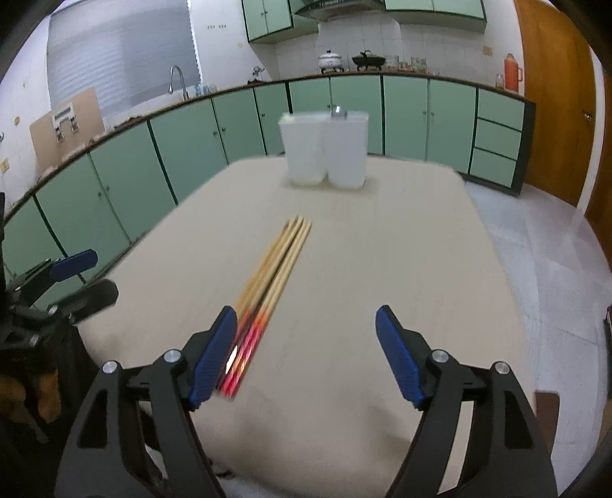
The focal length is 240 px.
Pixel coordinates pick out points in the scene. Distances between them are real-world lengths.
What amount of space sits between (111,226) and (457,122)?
2385 mm

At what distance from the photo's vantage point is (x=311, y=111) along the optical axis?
1.88 meters

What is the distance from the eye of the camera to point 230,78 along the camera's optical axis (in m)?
1.81

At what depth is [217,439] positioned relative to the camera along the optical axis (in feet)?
0.42

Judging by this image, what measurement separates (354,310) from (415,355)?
13.5 cm

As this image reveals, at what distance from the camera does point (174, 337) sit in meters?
0.20

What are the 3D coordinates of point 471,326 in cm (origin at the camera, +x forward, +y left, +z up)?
(17.0, -15.3, -7.0)

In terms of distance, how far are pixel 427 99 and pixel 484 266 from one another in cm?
163.7

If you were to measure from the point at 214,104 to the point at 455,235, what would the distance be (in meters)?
1.70

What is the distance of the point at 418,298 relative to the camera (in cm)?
20.7

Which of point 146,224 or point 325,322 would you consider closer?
point 325,322

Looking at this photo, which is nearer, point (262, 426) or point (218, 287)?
point (262, 426)

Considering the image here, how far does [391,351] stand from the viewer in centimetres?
9.1

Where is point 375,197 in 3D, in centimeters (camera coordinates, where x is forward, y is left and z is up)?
(35.7, -10.9, 8.6)

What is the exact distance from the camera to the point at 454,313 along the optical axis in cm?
18.5

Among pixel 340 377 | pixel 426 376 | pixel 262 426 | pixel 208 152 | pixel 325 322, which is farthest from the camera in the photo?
pixel 208 152

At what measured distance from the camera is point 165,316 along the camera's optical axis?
0.22 m

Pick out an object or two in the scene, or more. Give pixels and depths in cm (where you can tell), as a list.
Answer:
- chopsticks [273,276]: 25.2 cm
- sink tap [185,92]: 144.7 cm
- containers [325,149]: 36.5 cm
- tiled floor [554,249]
